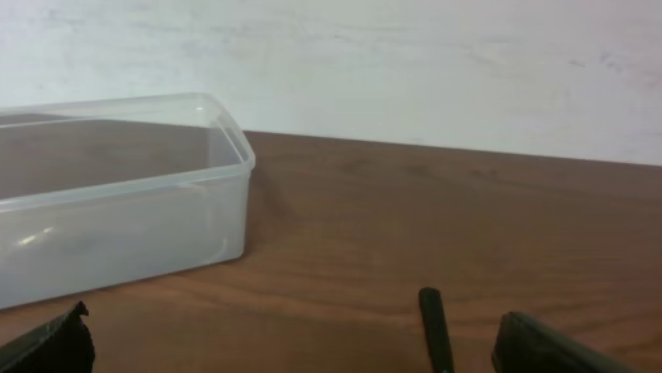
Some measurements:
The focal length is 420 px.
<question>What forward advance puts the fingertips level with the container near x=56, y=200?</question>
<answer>177mm along the approach axis.</answer>
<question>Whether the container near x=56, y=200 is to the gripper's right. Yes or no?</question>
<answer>no</answer>
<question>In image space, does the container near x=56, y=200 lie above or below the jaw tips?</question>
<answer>In the camera image, the container near x=56, y=200 is above the jaw tips.</answer>
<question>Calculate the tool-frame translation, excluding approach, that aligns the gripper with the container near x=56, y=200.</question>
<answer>It's 155mm to the left and 49mm down.</answer>
